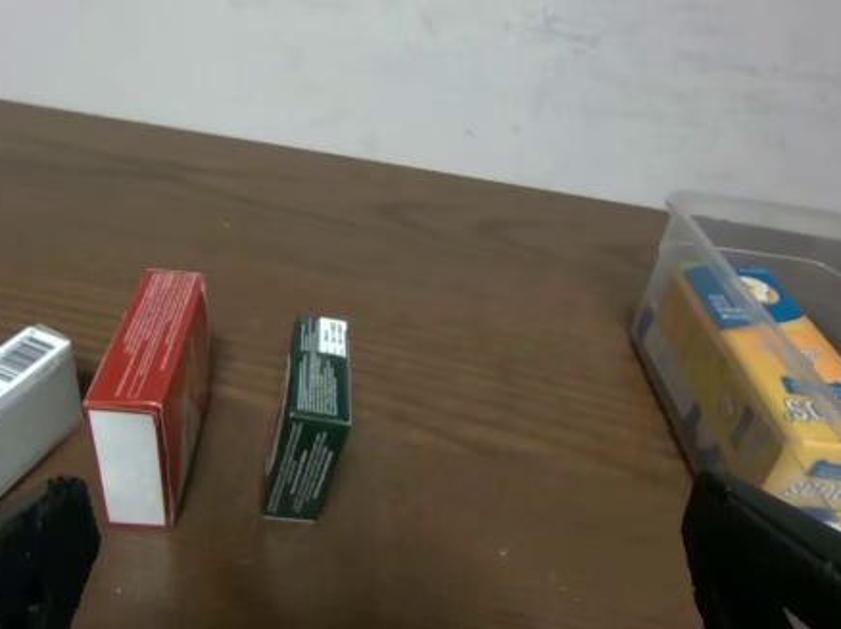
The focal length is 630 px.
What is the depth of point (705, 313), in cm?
33.0
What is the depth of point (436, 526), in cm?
27.9
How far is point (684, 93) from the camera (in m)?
0.54
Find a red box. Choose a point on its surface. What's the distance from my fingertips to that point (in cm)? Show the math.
Where the fingertips would meet: pixel (370, 506), depth ~ 9.5 cm
Red box: pixel (146, 401), depth ~ 22.2 cm
Ahead = object depth - fingertip depth = 22.2 - 9.5 = 12.7 cm
Right of the fingertips ~ -8.1 cm
Down from the fingertips ~ 0.8 cm
Total distance = sqrt(ahead**2 + right**2 + down**2) = sqrt(12.7**2 + (-8.1)**2 + 0.8**2) = 15.1 cm
